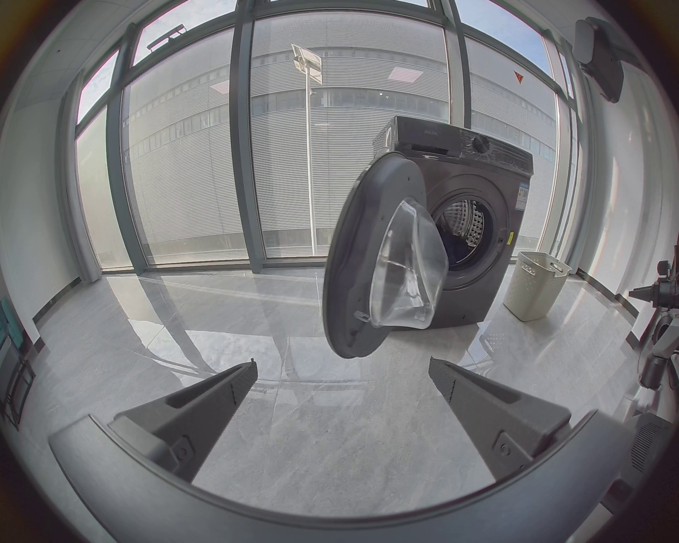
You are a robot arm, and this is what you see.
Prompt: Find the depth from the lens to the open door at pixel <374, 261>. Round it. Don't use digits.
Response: twenty-seven centimetres

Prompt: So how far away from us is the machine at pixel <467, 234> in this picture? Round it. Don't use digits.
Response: seventy-four centimetres

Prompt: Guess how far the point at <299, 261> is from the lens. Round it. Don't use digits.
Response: one hundred forty centimetres

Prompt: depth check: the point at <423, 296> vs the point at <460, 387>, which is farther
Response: the point at <423, 296>

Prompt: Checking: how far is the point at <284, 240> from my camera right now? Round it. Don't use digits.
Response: one hundred thirty-eight centimetres

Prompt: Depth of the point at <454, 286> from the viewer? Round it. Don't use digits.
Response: sixty-nine centimetres

